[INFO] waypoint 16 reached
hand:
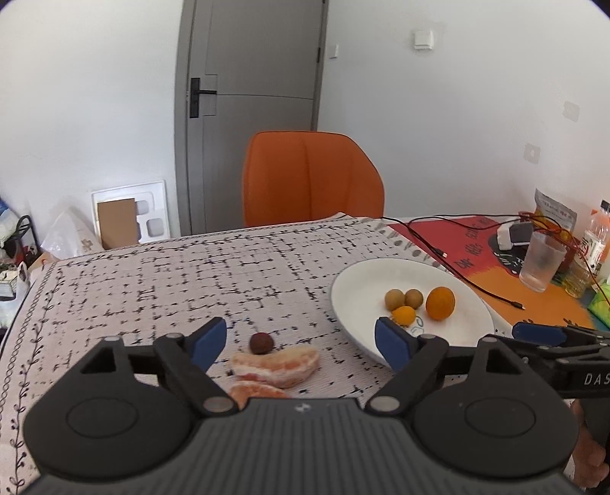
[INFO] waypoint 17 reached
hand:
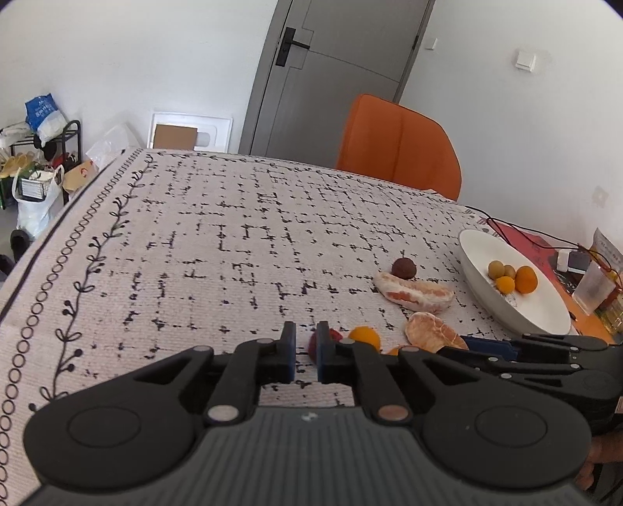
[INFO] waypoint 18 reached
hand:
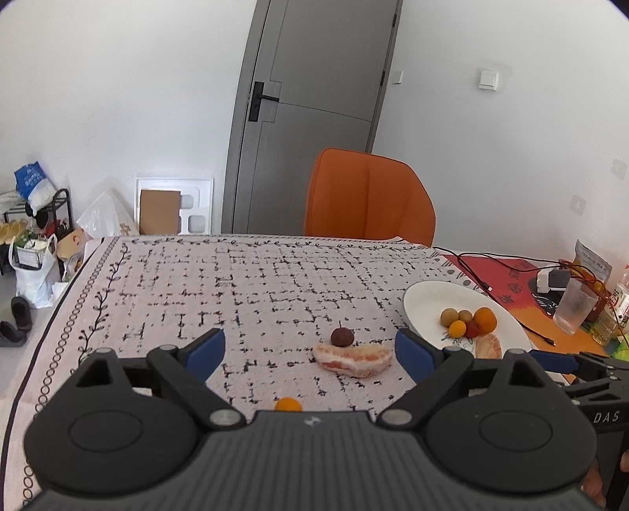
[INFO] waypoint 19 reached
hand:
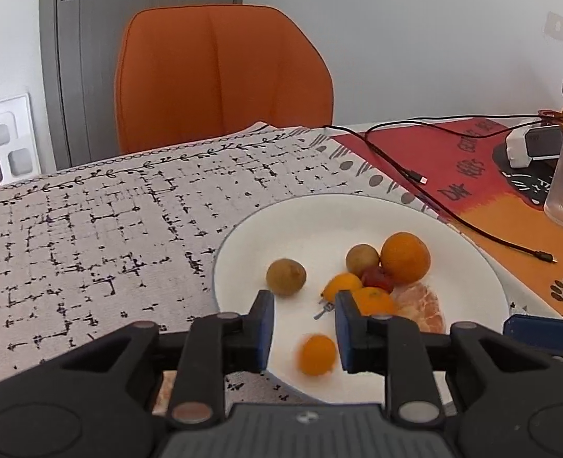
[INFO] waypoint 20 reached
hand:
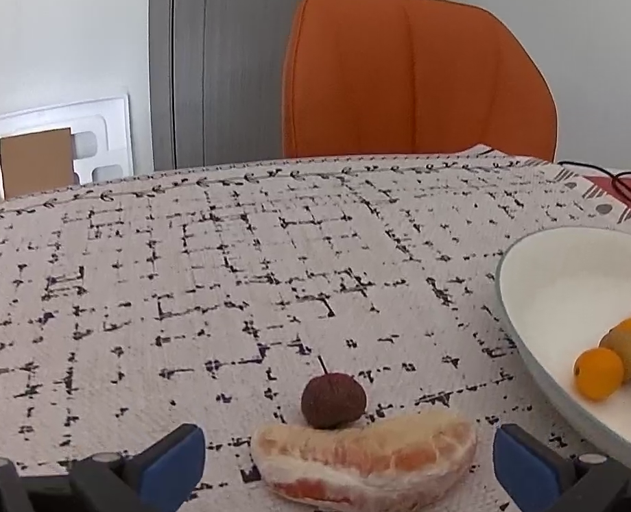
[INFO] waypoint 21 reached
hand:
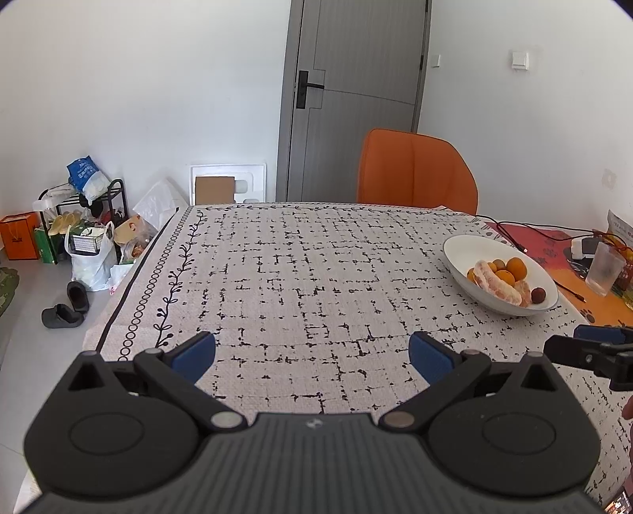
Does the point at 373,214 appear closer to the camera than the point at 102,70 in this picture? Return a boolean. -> True
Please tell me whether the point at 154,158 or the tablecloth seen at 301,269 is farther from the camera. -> The point at 154,158
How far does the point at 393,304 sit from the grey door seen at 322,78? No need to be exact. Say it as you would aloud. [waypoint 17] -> Sixty-two inches
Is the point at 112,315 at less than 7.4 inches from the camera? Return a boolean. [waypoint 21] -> False
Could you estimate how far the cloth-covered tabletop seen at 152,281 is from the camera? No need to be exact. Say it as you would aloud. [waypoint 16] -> Fourteen inches
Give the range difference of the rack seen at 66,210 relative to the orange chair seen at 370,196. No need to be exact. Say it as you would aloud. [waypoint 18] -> Fifteen inches
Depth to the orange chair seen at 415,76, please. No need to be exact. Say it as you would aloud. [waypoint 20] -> Thirty inches
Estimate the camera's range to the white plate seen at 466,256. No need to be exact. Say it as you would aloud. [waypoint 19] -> Eleven inches
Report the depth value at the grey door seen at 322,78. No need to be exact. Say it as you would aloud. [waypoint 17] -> Fifty-six inches
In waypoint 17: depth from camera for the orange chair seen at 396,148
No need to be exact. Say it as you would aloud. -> Thirty-two inches
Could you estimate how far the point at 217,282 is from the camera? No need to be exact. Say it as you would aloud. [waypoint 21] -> Fourteen inches
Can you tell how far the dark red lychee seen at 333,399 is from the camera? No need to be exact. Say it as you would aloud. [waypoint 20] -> Eight inches
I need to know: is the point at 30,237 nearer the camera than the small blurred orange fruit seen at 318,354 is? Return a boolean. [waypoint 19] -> False
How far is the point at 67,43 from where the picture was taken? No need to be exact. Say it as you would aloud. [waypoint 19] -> Forty-eight inches
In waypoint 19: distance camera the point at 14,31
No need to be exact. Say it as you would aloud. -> Forty-two inches
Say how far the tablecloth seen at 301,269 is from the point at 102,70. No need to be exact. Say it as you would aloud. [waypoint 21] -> Seventy-four inches
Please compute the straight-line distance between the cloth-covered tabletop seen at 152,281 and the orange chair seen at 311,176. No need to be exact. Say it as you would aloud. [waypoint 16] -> Twenty-four inches
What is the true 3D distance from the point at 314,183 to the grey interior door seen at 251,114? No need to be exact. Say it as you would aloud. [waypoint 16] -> Thirty-eight inches
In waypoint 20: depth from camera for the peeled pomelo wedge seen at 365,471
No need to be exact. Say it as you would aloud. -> Six inches
